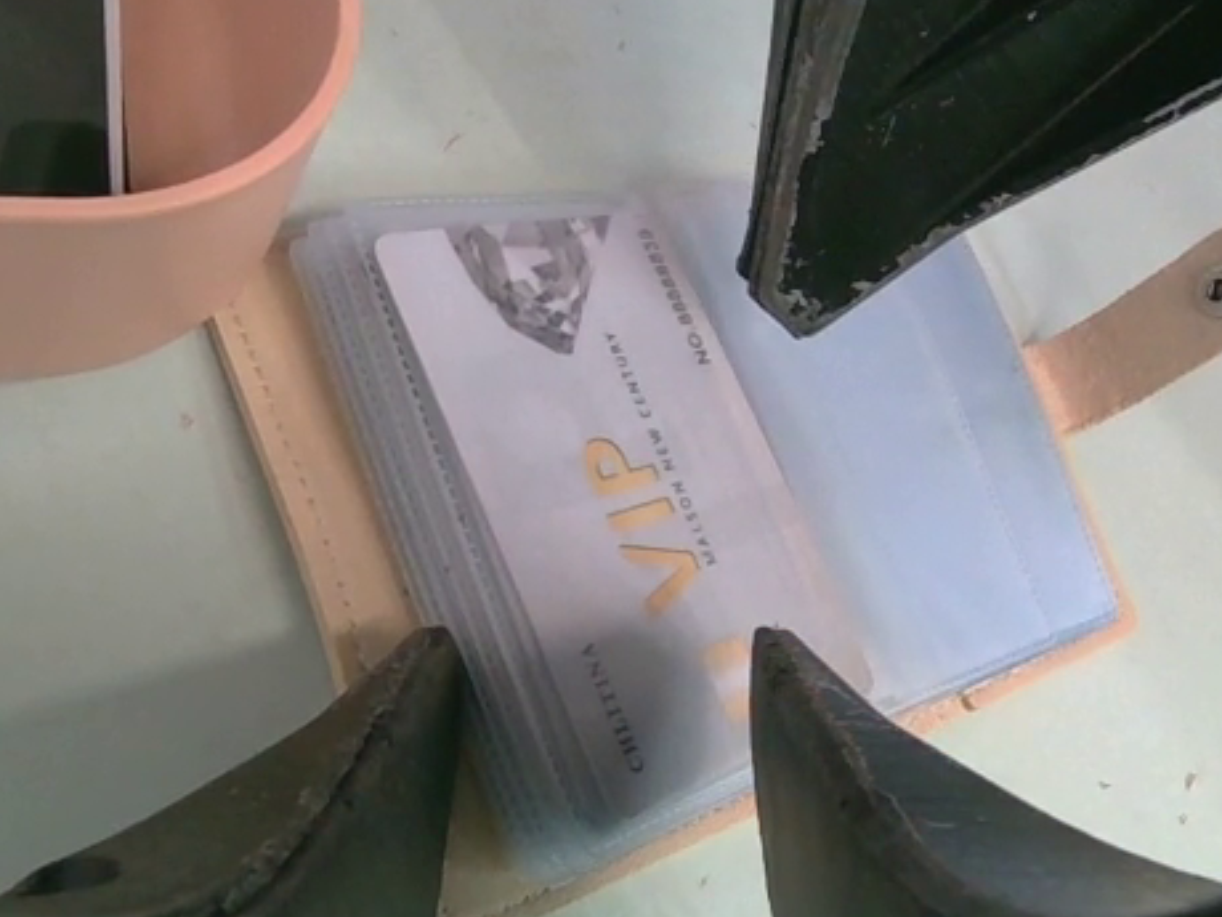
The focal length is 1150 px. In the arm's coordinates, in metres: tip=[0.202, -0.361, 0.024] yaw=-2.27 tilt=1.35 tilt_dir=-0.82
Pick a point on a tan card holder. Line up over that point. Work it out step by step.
Tan card holder: at (1207, 301)
Spot straight below the gripper: (590, 663)
Gap right in the image ≈ 0.111 m
Gap up in the image ≈ 0.076 m
Image right, in the arm's axes = (cos(yaw), sin(yaw)) = (cos(-2.27), sin(-2.27)) = (-0.644, -0.765)
Image up, in the arm's axes = (-sin(yaw), cos(yaw)) = (0.765, -0.644)
Move = gap right × image right + gap up × image up = 0.111 × (-0.644, -0.765) + 0.076 × (0.765, -0.644) = (-0.013, -0.134) m
Goal = tip + move = (0.202, -0.361) + (-0.013, -0.134) = (0.189, -0.495) m
Distance to move = √((-0.013)² + (-0.134)²) = 0.135 m
Already lined up (within 0.02 m)? 0.135 ≥ 0.02, so no
